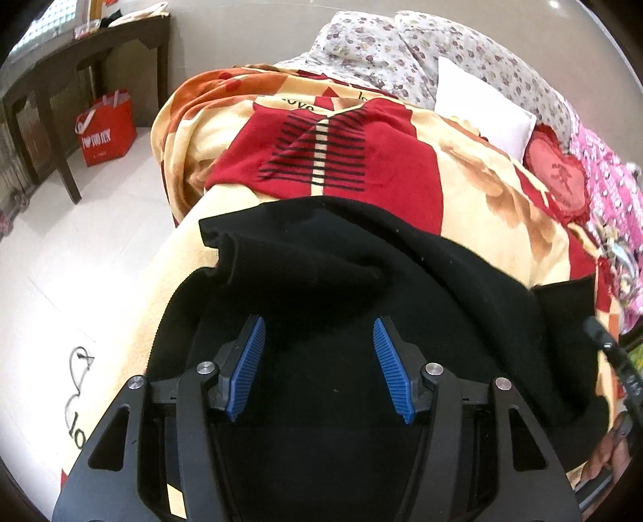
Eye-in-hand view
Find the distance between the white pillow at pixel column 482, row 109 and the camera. Somewhere near 51.8 cm.
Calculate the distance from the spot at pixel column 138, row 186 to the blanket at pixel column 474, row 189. Just about 123.5 cm.
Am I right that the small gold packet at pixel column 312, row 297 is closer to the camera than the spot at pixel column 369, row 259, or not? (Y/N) I can't tell, because I don't see any small gold packet.
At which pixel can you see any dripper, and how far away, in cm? I don't see the dripper anywhere in the frame.
